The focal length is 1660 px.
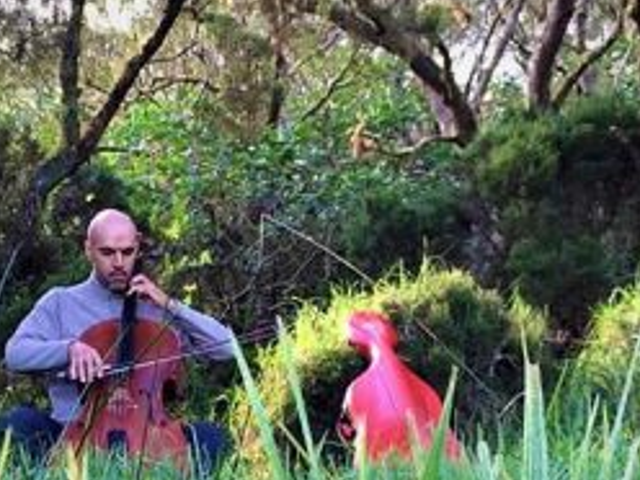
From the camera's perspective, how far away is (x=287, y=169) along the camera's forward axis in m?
11.5

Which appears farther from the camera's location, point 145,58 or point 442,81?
point 442,81

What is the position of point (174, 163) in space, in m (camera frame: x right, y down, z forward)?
(-1.01, -0.53, 11.49)

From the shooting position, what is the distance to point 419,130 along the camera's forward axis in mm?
14537

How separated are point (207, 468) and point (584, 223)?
17.5ft

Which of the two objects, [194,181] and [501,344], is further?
[194,181]

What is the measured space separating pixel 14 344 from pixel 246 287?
12.6ft

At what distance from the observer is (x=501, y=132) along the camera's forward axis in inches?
350

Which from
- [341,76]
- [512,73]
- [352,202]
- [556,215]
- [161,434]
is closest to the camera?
[161,434]

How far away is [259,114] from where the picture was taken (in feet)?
26.5

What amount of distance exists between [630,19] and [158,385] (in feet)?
19.8

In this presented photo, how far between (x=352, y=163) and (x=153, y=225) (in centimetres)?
295

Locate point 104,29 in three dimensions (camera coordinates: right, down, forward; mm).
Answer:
(-1040, -1015, 8000)

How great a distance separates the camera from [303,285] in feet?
30.3

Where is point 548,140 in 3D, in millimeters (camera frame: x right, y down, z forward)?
(1192, -518, 8679)

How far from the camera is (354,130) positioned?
13.0 m

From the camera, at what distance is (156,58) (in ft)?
26.0

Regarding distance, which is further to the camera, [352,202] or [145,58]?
[352,202]

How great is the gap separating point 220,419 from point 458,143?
425 centimetres

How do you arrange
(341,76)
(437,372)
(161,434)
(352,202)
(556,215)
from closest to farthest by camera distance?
(161,434), (437,372), (556,215), (352,202), (341,76)

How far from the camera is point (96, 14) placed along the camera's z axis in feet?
25.1

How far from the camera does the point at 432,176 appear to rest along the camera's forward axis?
11174 millimetres

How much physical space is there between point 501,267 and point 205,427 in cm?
365
